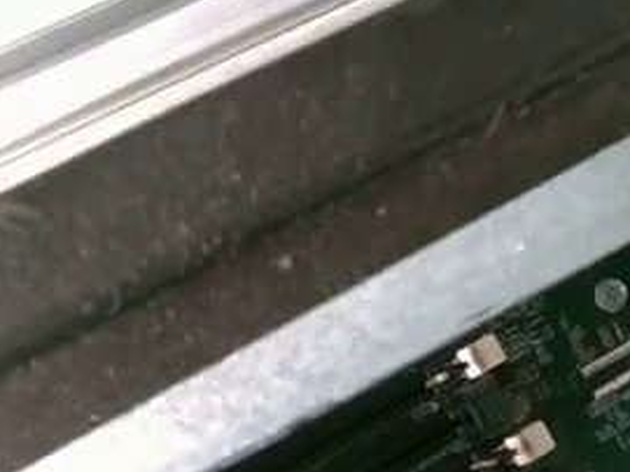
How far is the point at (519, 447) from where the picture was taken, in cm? 18.2
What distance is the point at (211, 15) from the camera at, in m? 0.241
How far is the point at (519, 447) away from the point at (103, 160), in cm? 14.9
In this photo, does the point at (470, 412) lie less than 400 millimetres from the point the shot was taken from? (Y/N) Y
